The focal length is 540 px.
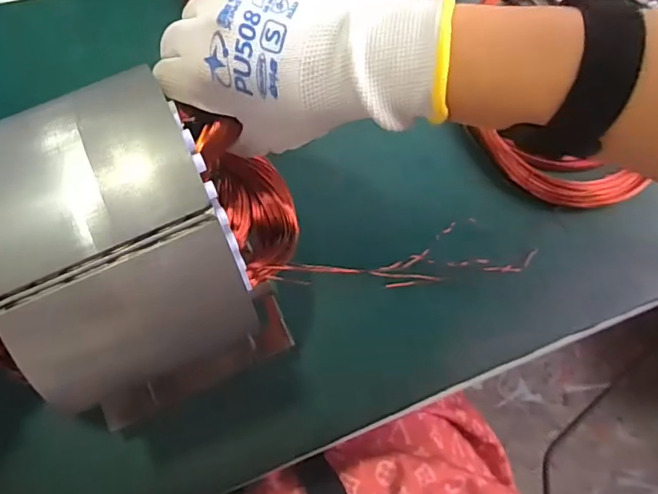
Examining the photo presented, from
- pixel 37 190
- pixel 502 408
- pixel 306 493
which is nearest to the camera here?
pixel 37 190

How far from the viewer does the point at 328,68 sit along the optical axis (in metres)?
0.237

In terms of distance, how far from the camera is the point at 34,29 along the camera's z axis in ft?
1.447

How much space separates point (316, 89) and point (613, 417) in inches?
49.33

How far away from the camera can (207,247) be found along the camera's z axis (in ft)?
0.736

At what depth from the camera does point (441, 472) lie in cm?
51.8

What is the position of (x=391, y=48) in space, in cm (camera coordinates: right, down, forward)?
(2.6, -8.7, 23.2)

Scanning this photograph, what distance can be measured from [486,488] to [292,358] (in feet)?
0.787

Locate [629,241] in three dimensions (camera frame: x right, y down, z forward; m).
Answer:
(0.227, -0.008, 0.468)

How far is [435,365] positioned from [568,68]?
0.277m

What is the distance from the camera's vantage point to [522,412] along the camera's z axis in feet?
3.919

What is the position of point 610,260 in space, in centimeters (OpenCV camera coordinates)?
(21.3, 0.6, 47.0)

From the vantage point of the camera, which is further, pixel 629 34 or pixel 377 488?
pixel 377 488

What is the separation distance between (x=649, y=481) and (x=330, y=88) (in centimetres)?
130.0

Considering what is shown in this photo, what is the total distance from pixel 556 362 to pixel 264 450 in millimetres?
941

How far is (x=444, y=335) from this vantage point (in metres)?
0.452

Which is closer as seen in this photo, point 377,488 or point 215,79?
point 215,79

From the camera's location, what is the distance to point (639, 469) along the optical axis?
126.4cm

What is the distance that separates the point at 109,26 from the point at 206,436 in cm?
36.2

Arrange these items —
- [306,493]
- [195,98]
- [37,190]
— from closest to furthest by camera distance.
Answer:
[37,190]
[195,98]
[306,493]

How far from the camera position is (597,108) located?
9.15 inches

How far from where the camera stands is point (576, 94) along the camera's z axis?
0.236 meters

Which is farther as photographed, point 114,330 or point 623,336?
point 623,336
